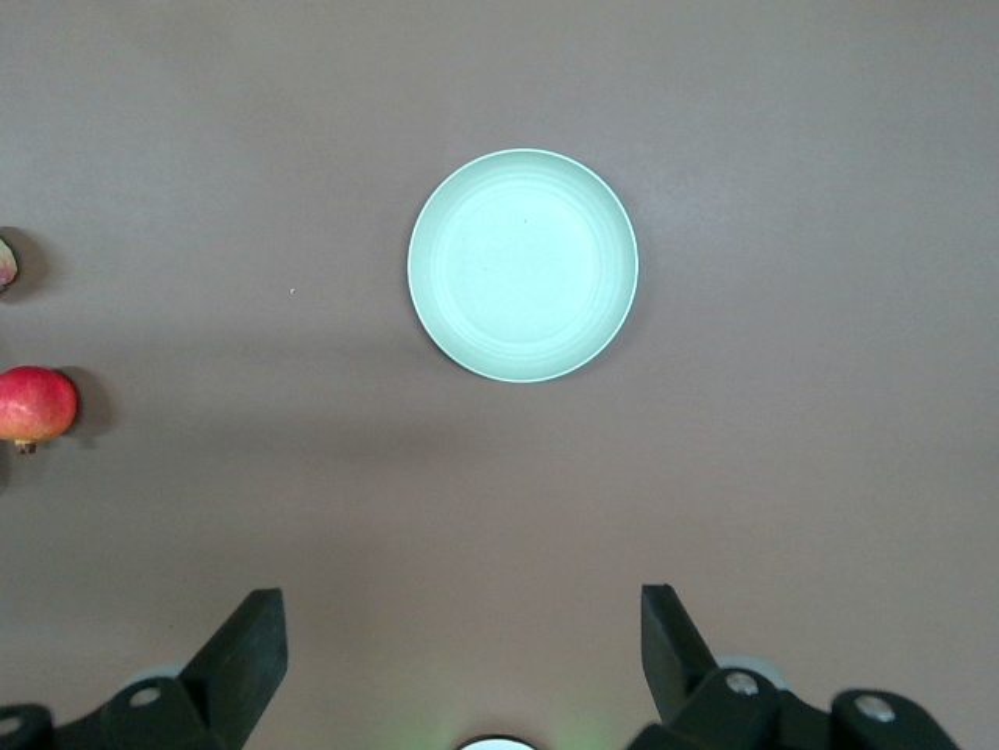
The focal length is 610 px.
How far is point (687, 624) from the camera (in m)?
0.128
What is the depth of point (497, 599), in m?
0.669
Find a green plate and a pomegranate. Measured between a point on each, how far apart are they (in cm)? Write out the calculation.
Green plate: at (523, 264), depth ≈ 60.5 cm
Pomegranate: at (36, 407), depth ≈ 58.8 cm
Difference in the image plane ≈ 50.0 cm
Depth difference = 60.5 - 58.8 = 1.7 cm
Distance = √(difference in the image plane² + depth difference²) = √(50.0² + 1.7²) = 50.0 cm
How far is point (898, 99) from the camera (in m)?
0.567
